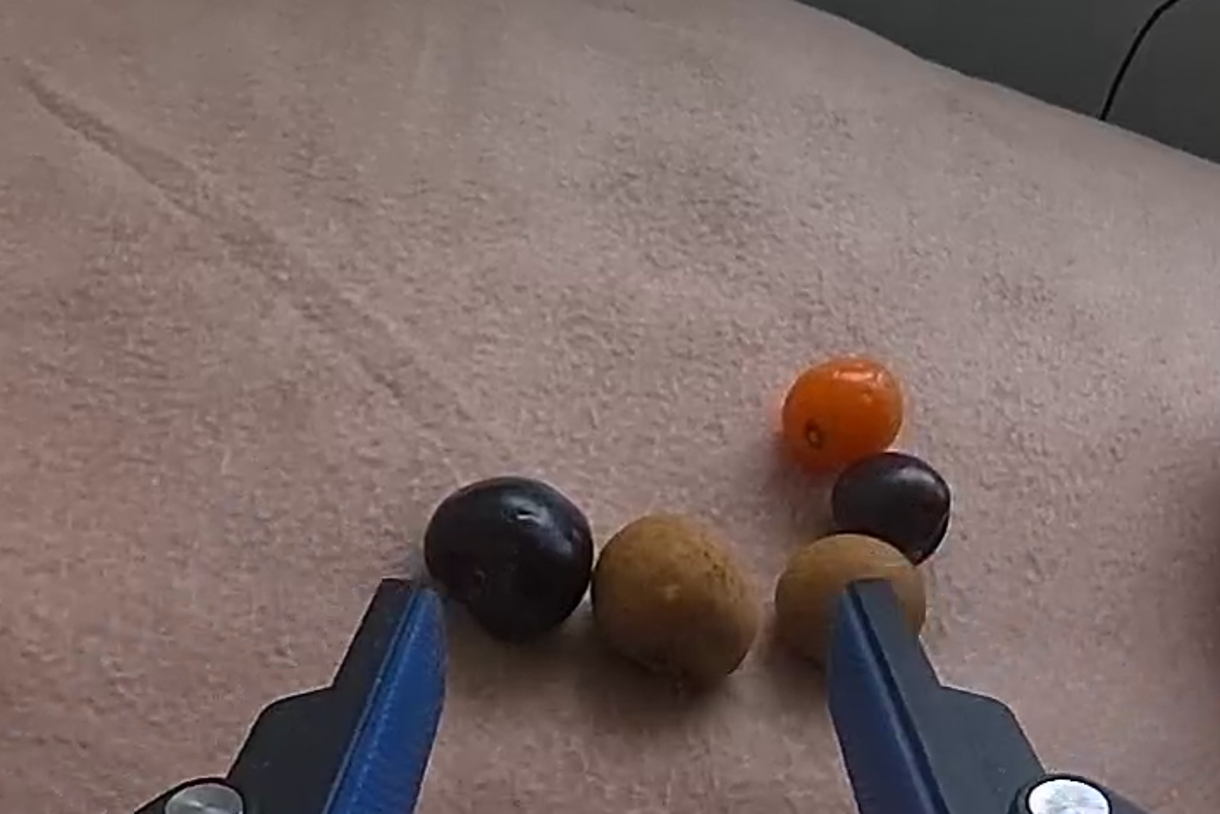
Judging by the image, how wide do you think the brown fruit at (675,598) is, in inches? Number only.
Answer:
1.2
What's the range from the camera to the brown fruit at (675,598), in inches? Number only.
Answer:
6.6
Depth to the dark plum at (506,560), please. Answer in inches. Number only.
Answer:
6.6
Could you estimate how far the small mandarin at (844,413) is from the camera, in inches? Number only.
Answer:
8.4
